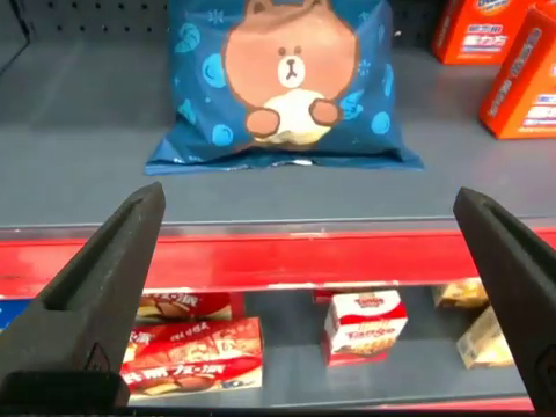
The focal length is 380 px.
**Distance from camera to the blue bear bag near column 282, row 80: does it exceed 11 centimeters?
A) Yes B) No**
A

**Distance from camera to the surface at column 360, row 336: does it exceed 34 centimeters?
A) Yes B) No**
A

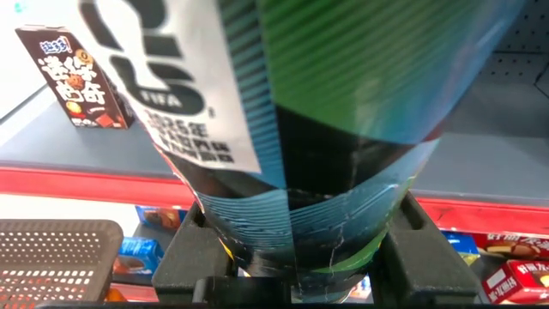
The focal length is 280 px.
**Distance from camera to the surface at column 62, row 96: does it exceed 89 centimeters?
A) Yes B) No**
B

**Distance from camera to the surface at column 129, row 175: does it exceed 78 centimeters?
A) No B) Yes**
A

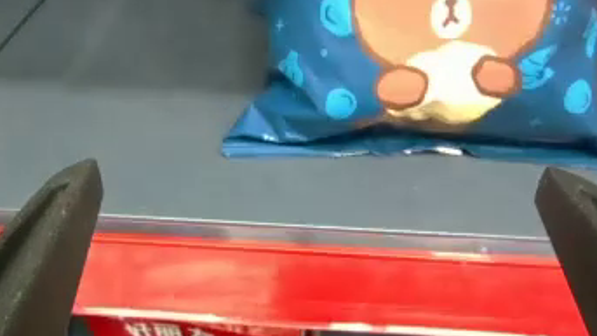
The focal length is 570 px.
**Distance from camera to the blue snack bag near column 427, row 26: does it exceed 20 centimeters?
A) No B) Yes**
B

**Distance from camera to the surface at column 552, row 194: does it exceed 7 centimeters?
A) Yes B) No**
A

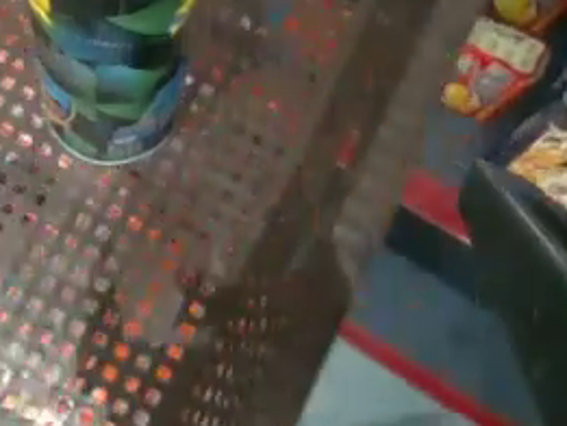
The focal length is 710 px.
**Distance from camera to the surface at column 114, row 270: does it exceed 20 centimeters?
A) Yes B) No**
A

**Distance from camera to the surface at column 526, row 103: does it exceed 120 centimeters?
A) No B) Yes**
A

